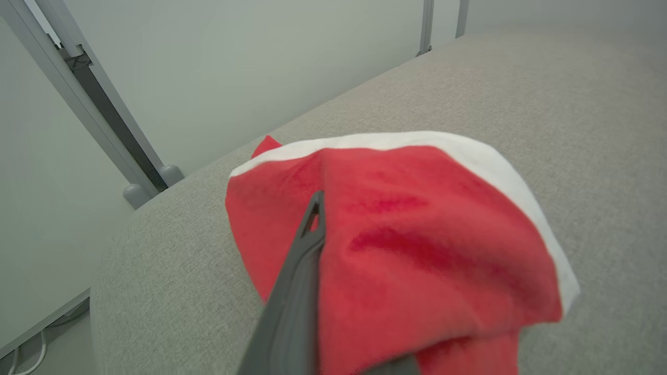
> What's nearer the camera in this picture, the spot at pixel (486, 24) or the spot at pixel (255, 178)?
The spot at pixel (255, 178).
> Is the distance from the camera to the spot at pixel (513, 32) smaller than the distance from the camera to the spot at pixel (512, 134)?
Nope.
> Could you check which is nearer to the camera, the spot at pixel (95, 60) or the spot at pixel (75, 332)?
The spot at pixel (95, 60).
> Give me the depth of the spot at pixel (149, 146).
Roughly 52.5 cm.
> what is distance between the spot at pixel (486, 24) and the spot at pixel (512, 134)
Roughly 85.3 cm.
